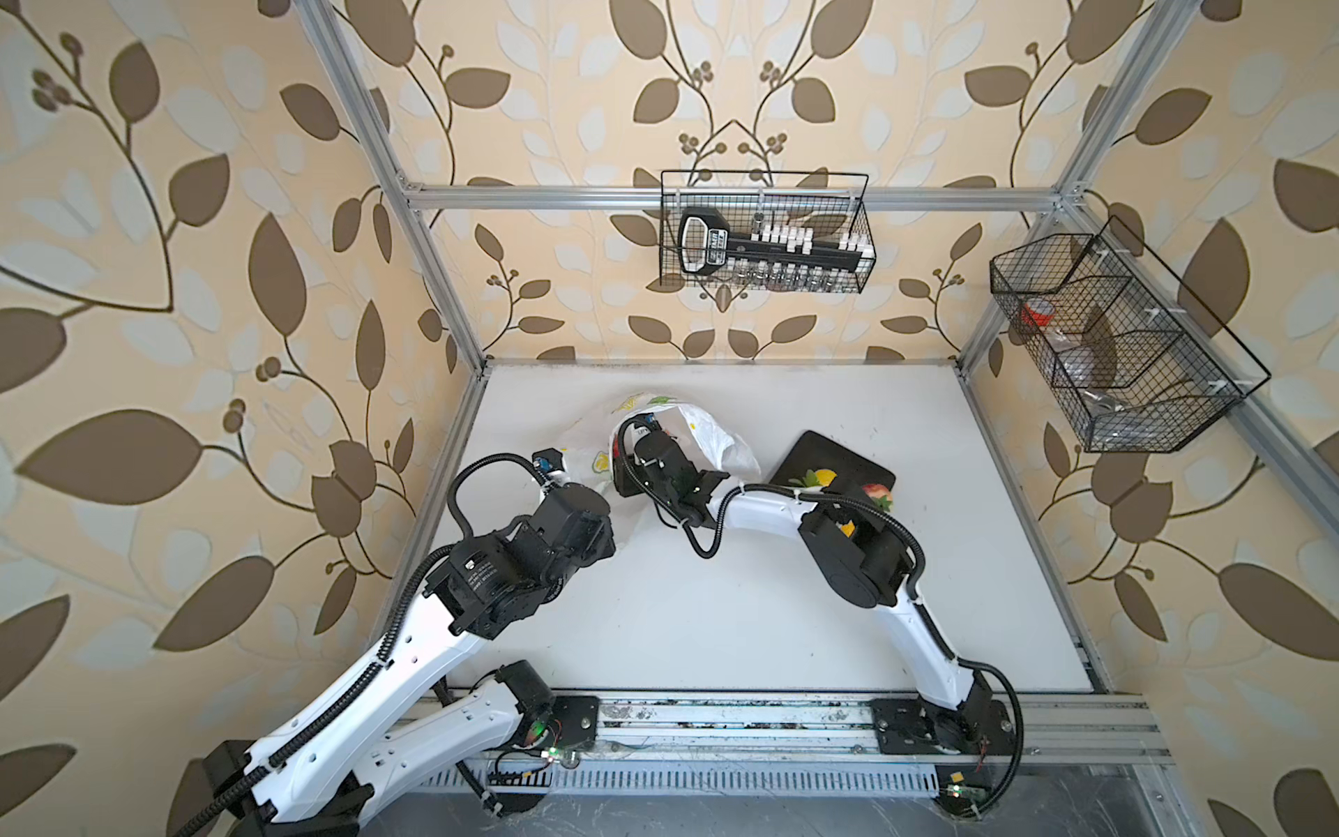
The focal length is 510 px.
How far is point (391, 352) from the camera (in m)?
0.937
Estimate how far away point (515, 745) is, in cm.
65.6
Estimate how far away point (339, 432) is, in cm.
80.7
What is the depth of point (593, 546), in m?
0.539
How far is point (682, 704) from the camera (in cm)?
78.3
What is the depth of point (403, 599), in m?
0.444
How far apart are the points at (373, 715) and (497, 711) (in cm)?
23.7
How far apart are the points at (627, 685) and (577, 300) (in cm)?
76.8
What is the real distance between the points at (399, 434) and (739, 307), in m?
0.736
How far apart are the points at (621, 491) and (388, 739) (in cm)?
44.0
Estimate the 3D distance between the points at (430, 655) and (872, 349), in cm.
109.9
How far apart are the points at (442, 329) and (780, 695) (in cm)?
98.6
